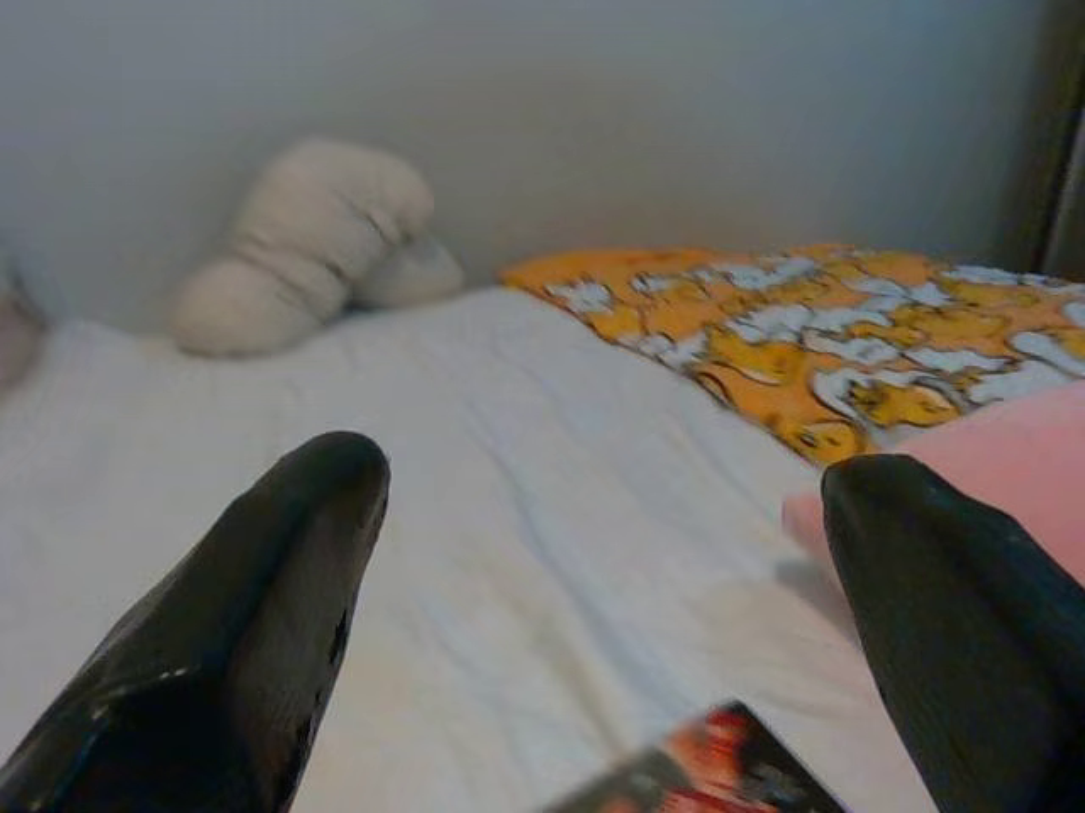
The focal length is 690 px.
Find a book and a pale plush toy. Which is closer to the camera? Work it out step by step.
Book: pixel (721, 763), depth: about 31.2 cm
Pale plush toy: pixel (329, 236), depth: about 96.1 cm
Compare the depths: 31.2 < 96.1
Closer: book
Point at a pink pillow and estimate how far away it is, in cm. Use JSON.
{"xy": [1023, 431], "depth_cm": 37.7}
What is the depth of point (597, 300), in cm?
106.3
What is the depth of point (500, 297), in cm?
112.9
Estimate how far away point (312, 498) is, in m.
0.079
